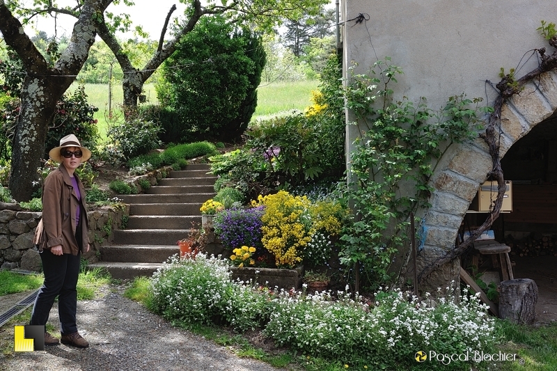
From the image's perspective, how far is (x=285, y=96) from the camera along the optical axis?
24.2 m

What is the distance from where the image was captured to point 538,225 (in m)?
9.15

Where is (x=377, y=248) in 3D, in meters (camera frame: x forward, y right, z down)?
(5.17, 1.10, 0.70)

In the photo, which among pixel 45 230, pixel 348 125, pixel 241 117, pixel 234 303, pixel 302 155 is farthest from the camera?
pixel 241 117

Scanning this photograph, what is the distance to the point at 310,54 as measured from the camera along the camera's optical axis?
29359 millimetres

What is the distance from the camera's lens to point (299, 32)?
33.6 metres

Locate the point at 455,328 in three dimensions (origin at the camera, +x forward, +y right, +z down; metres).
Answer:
(4.20, 1.61, 1.31)

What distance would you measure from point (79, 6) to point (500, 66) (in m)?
10.4

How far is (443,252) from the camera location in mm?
5508

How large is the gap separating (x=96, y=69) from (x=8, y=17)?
2410 cm

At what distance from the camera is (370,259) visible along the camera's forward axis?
17.1 ft

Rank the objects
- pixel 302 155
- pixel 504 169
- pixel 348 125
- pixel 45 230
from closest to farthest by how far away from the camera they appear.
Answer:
pixel 45 230
pixel 348 125
pixel 302 155
pixel 504 169

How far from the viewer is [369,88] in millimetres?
5477

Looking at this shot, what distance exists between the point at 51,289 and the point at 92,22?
18.9 ft

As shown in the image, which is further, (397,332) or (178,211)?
(178,211)

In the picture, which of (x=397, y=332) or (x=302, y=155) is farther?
(x=302, y=155)

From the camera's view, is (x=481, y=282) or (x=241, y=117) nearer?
(x=481, y=282)

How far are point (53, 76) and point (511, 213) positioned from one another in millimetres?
8657

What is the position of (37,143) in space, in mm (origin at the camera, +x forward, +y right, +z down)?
(7281, -3803, -659)

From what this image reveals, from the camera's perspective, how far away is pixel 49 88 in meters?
7.31

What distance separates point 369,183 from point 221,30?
28.6 feet

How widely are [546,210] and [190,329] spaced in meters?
7.44

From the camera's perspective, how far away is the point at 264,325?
4691mm
